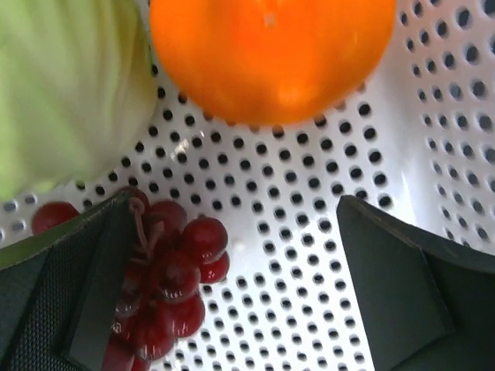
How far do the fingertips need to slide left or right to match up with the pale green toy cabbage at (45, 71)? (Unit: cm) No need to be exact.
About 6 centimeters to the left, I think.
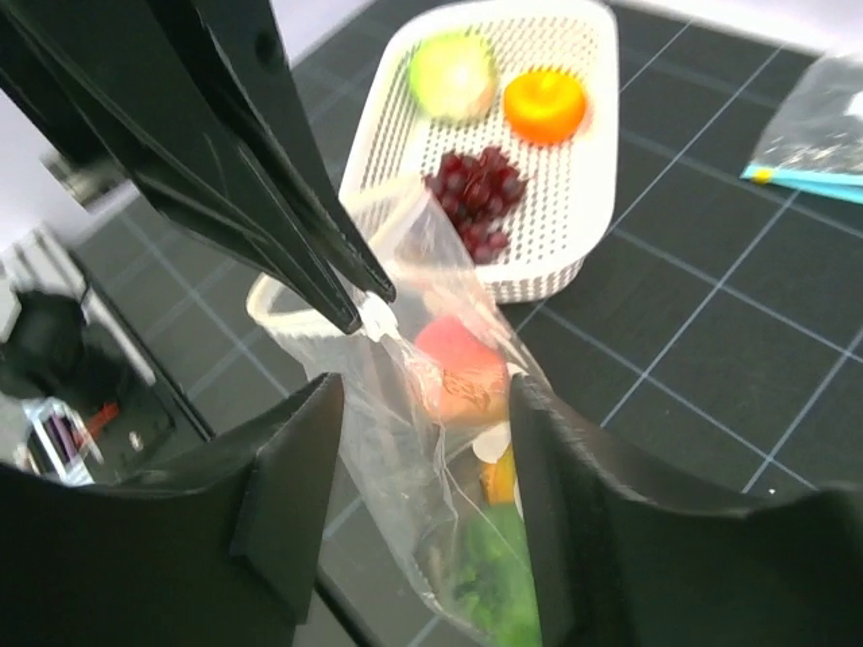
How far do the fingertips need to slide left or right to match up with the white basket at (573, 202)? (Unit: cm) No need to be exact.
About 14 centimeters to the right, I think.
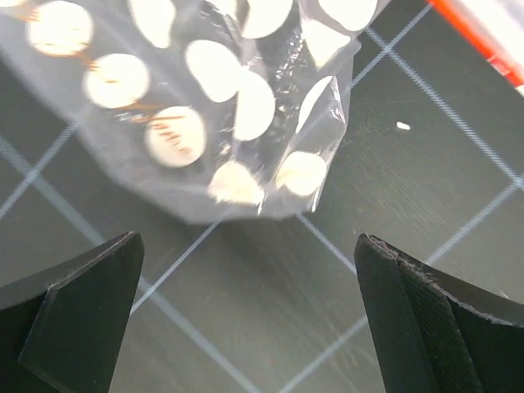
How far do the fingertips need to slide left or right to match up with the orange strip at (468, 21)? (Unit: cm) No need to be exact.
About 13 centimeters to the right, I think.
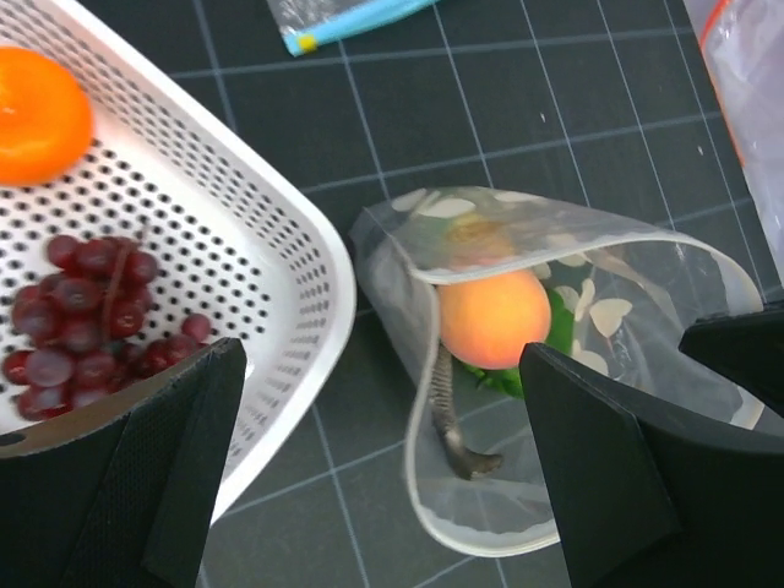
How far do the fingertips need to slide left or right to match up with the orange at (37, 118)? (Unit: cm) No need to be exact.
About 21 centimeters to the left, I think.
